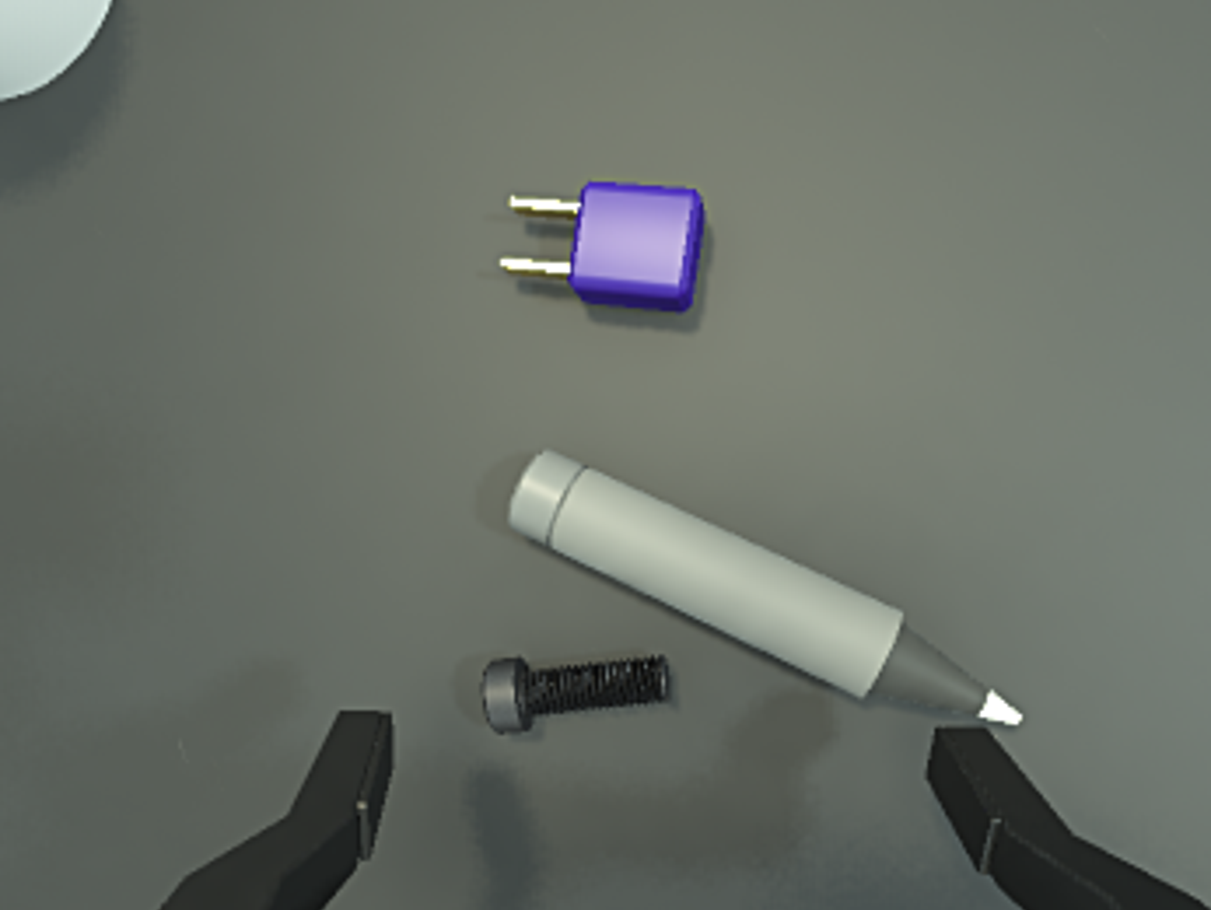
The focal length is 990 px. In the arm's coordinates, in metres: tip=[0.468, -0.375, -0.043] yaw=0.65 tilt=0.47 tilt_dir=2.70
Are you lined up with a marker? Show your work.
Marker: at (740, 589)
Going straight down, the gripper lands at: (686, 705)
Offset right in the picture ≈ 0.012 m
Offset up in the picture ≈ 0.025 m
Picture right, in the arm's axes = (cos(yaw), sin(yaw)) = (cos(0.65), sin(0.65)) = (0.796, 0.605)
Picture up, in the arm's axes = (-sin(yaw), cos(yaw)) = (-0.605, 0.796)
Move = offset right * picture right + offset up * picture up = 0.012 * (0.796, 0.605) + 0.025 * (-0.605, 0.796) = (-0.006, 0.027) m
New position = tip + move = (0.468, -0.375) + (-0.006, 0.027) = (0.462, -0.348) m
Length of the move = sqrt((-0.006)^2 + 0.027^2) = 0.028 m
Lined up (within 0.02 m)? 0.028 >= 0.02, so no
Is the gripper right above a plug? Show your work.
Plug: at (624, 246)
Going straight down, the gripper lands at: (686, 705)
Offset right in the picture ≈ -0.013 m
Offset up in the picture ≈ 0.092 m
Picture right, in the arm's axes = (cos(yaw), sin(yaw)) = (cos(0.65), sin(0.65)) = (0.796, 0.605)
Picture up, in the arm's axes = (-sin(yaw), cos(yaw)) = (-0.605, 0.796)
Move = offset right * picture right + offset up * picture up = -0.013 * (0.796, 0.605) + 0.092 * (-0.605, 0.796) = (-0.066, 0.065) m
New position = tip + move = (0.468, -0.375) + (-0.066, 0.065) = (0.402, -0.310) m
Length of the move = sqrt((-0.066)^2 + 0.065^2) = 0.093 m
Lined up (within 0.02 m)? 0.093 >= 0.02, so no
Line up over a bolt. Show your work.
Bolt: at (568, 691)
Going straight down, the gripper lands at: (686, 705)
Offset right in the picture ≈ -0.023 m
Offset up in the picture ≈ 0.003 m
Picture right, in the arm's axes = (cos(yaw), sin(yaw)) = (cos(0.65), sin(0.65)) = (0.796, 0.605)
Picture up, in the arm's axes = (-sin(yaw), cos(yaw)) = (-0.605, 0.796)
Move = offset right * picture right + offset up * picture up = -0.023 * (0.796, 0.605) + 0.003 * (-0.605, 0.796) = (-0.020, -0.012) m
New position = tip + move = (0.468, -0.375) + (-0.020, -0.012) = (0.448, -0.387) m
Length of the move = sqrt((-0.020)^2 + (-0.012)^2) = 0.023 m
Lined up before moving (within 0.02 m)? 0.023 >= 0.02, so no
